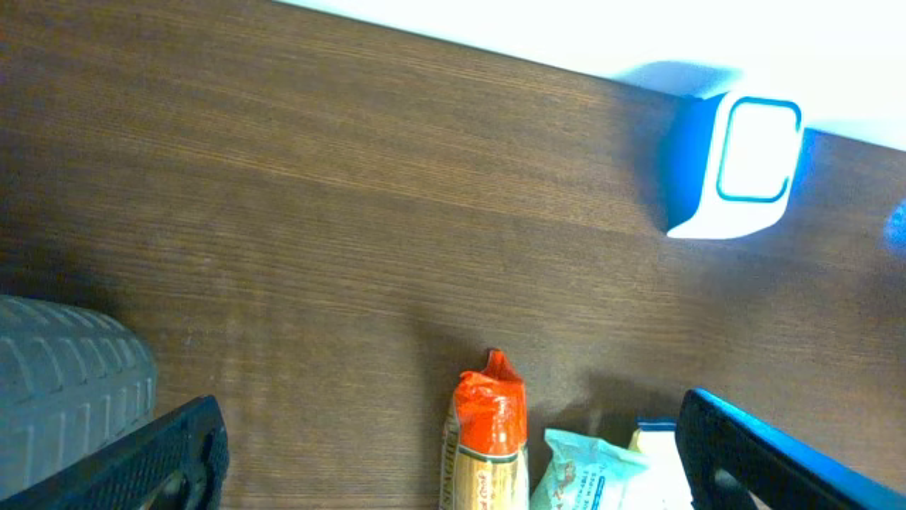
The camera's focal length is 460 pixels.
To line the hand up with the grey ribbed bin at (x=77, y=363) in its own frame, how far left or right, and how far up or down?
Left 19.2 centimeters; down 7.9 centimeters.
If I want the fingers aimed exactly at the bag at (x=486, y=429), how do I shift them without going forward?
Right 2.3 centimeters; down 18.6 centimeters.
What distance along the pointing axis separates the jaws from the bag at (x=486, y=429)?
17.2 centimeters.
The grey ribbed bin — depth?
23.2 centimeters.
